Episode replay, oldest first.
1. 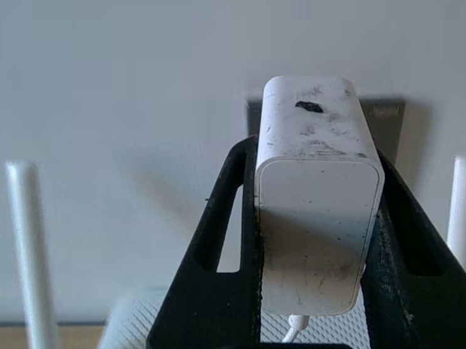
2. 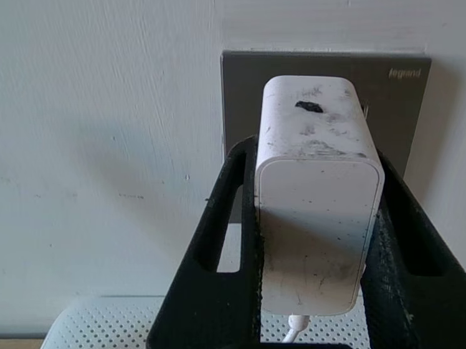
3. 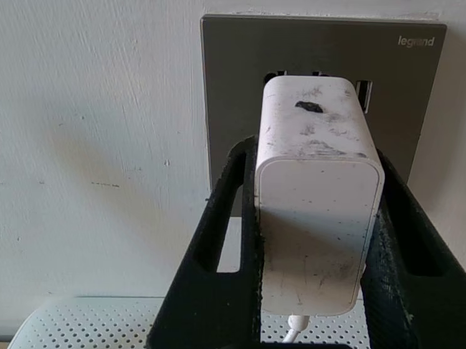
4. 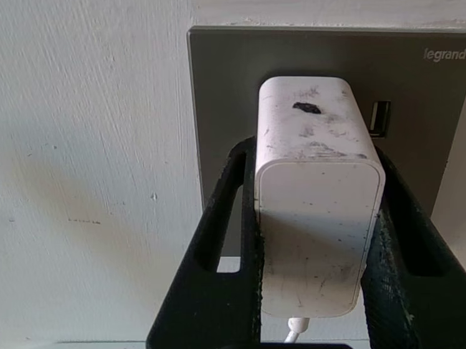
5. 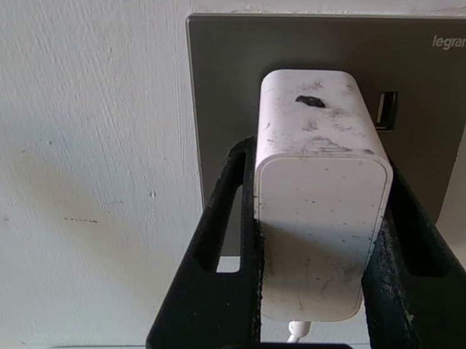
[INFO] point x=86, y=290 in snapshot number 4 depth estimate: 191 millimetres.
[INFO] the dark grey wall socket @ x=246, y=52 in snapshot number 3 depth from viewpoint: 149 millimetres.
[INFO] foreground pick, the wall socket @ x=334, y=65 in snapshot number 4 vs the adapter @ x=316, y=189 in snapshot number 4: The adapter.
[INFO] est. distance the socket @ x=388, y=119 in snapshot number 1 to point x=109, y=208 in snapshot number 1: 188 millimetres.
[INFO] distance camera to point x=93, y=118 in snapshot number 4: 147 millimetres.
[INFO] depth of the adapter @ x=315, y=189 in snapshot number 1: 93 millimetres.
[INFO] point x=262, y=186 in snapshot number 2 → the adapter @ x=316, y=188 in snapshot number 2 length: 13 millimetres.
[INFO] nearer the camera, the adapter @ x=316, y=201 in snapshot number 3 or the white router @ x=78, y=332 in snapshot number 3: The adapter.
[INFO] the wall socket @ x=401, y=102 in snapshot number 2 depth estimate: 173 millimetres.
